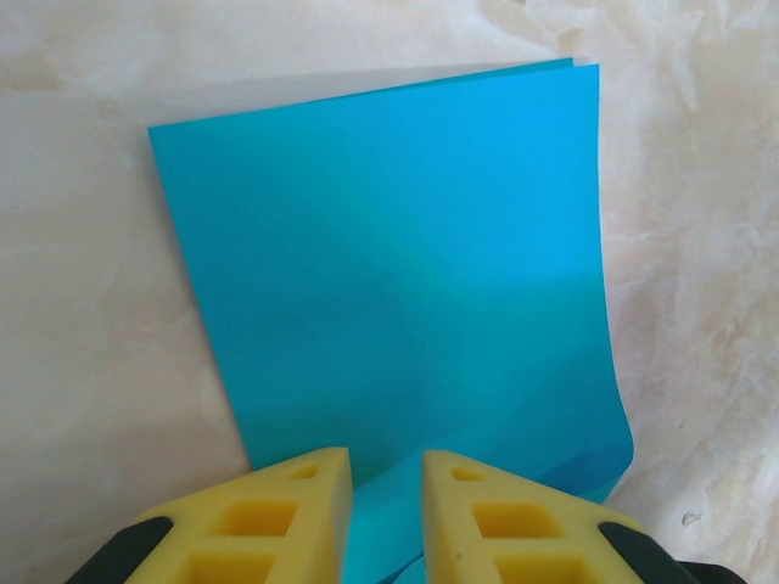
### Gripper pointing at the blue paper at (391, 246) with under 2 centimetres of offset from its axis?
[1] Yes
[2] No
[2] No

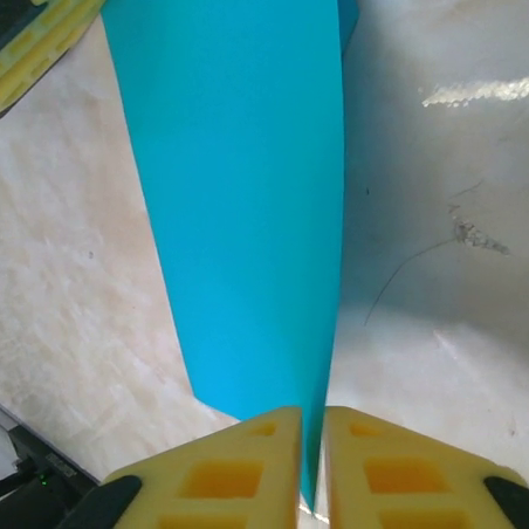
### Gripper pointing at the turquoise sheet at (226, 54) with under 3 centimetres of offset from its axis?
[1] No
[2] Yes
[1] No

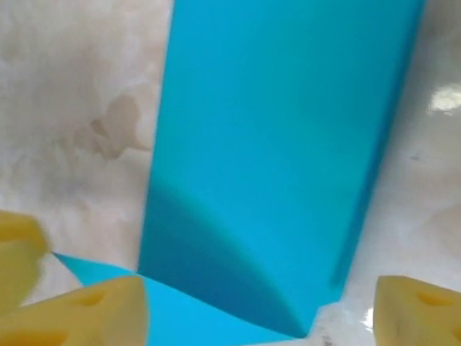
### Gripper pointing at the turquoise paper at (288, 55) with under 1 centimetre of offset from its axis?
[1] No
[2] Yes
[1] No

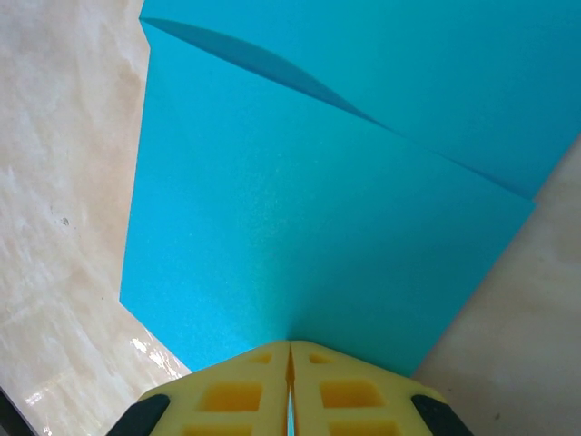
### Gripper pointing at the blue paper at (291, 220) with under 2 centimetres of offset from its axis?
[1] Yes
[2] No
[2] No

